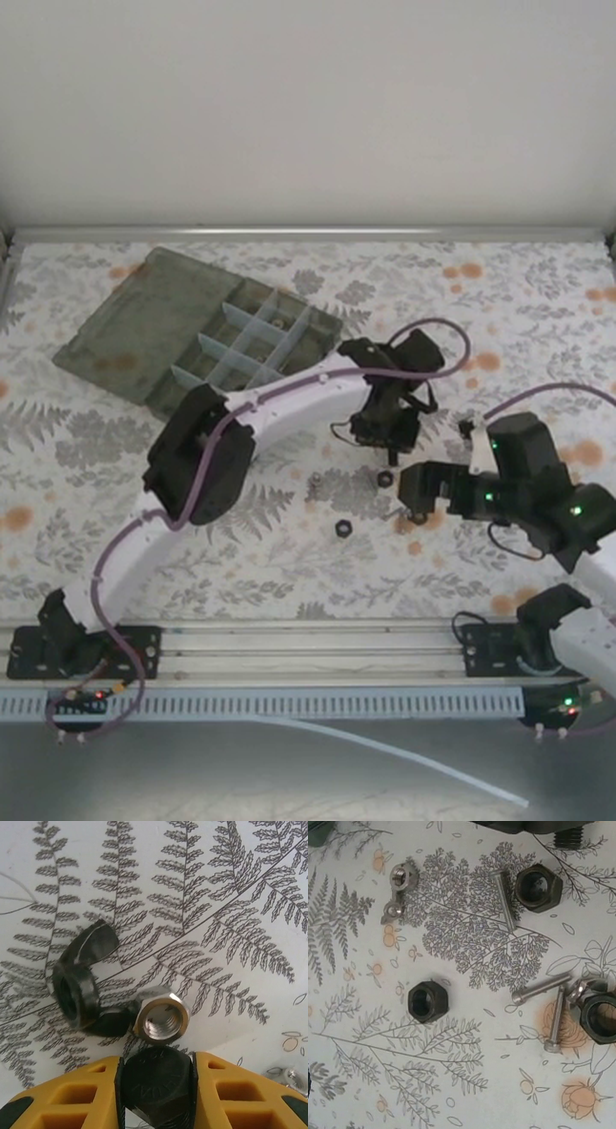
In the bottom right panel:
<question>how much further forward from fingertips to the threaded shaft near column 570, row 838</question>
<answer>12.5 centimeters</answer>
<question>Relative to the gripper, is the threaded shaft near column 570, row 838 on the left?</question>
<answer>no</answer>
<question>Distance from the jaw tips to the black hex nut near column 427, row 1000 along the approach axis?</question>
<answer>13.2 centimeters</answer>
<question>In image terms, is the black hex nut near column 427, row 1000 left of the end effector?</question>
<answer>yes</answer>
